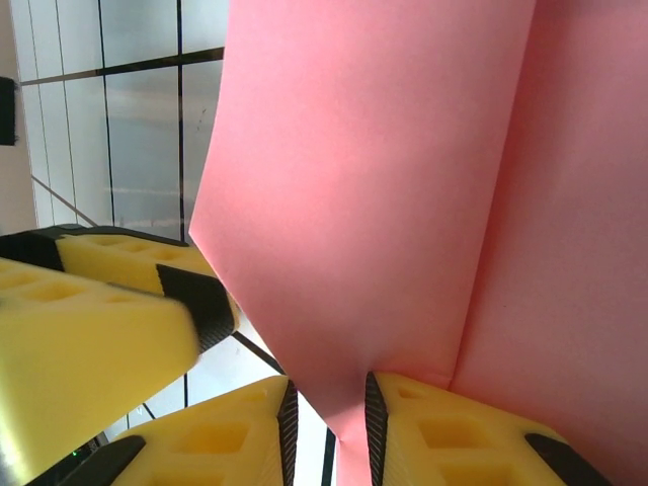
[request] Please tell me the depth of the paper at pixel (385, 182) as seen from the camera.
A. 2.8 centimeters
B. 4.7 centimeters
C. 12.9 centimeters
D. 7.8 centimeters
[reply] D. 7.8 centimeters
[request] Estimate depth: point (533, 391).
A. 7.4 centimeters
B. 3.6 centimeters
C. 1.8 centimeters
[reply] A. 7.4 centimeters
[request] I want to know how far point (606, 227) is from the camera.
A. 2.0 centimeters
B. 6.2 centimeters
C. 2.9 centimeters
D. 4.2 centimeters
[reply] B. 6.2 centimeters
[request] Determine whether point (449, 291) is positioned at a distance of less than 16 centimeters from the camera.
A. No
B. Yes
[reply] B. Yes
